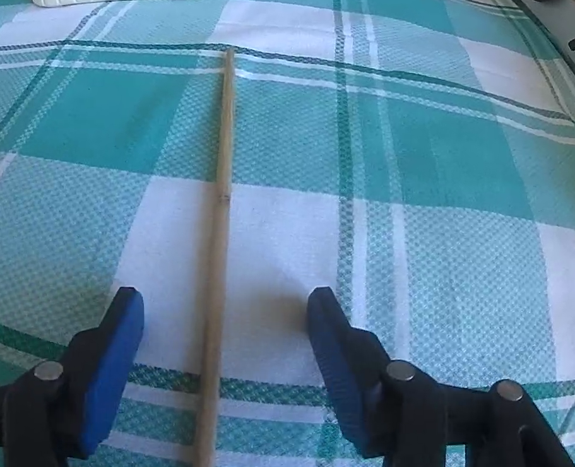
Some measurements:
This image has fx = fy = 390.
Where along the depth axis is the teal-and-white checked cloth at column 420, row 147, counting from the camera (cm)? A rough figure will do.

18 centimeters

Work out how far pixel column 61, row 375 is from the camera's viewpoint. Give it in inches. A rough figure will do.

3 inches

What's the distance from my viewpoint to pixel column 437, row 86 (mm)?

209 millimeters

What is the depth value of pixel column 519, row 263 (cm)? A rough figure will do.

15 centimeters

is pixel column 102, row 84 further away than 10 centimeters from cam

yes

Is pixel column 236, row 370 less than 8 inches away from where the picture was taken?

yes

